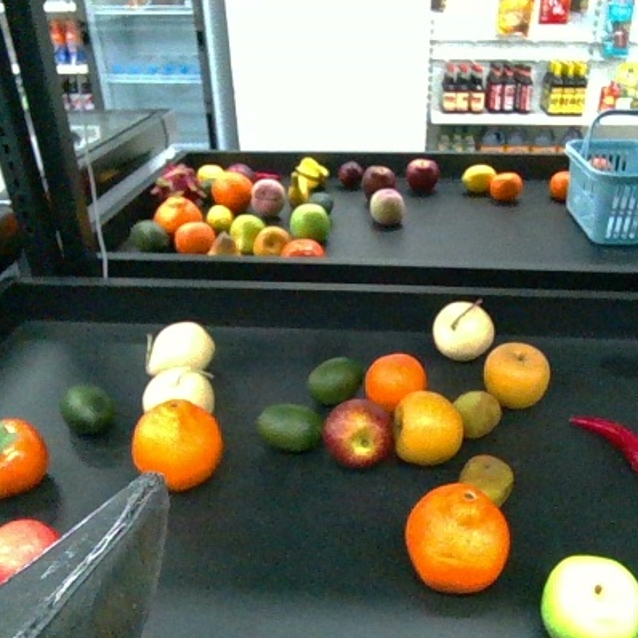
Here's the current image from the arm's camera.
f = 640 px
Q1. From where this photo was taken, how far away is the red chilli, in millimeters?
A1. approx. 761 mm

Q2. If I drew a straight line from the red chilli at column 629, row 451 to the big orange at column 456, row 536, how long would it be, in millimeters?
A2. approx. 311 mm

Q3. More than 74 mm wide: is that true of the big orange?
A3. yes

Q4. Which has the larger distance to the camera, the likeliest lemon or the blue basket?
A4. the likeliest lemon

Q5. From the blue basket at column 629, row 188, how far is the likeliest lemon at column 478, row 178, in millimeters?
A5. approx. 523 mm

